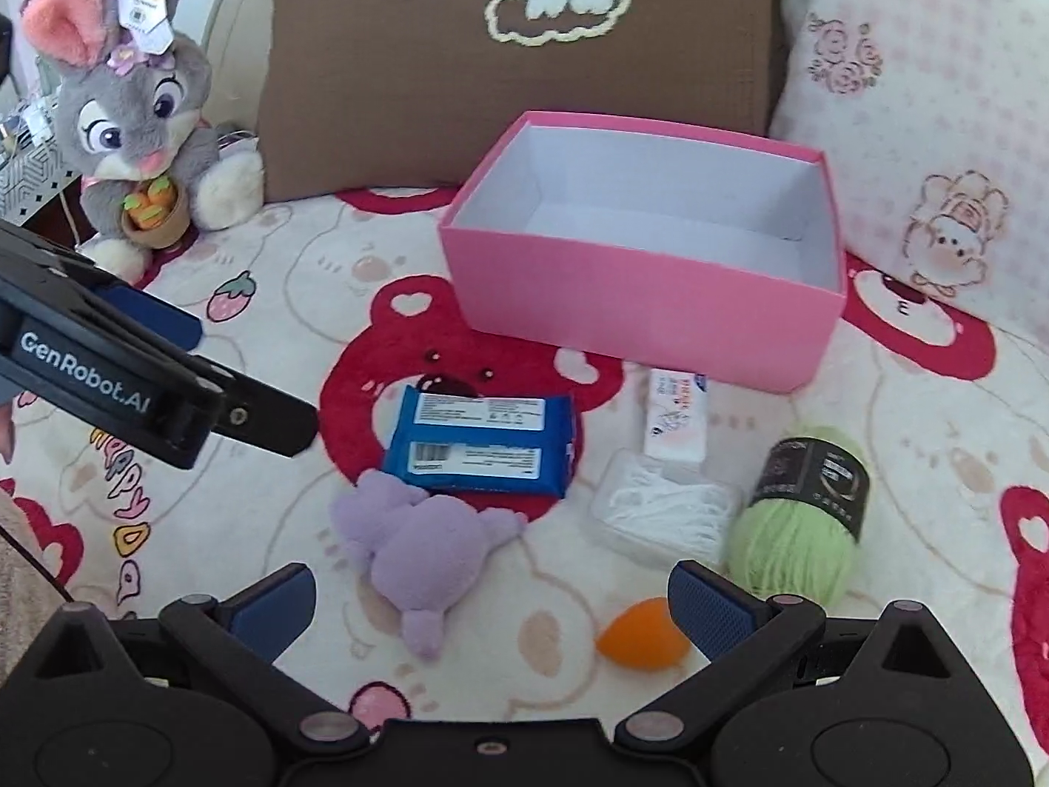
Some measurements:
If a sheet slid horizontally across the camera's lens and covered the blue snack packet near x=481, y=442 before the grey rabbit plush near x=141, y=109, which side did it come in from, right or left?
right
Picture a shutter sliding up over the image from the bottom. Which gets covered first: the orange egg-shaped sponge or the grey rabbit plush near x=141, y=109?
the orange egg-shaped sponge
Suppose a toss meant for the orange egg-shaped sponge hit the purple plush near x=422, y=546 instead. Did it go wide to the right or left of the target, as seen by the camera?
left
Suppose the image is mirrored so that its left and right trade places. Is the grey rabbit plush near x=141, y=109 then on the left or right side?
right
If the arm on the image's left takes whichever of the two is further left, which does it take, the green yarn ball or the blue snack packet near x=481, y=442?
the blue snack packet
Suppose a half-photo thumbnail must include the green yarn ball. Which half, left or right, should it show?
right
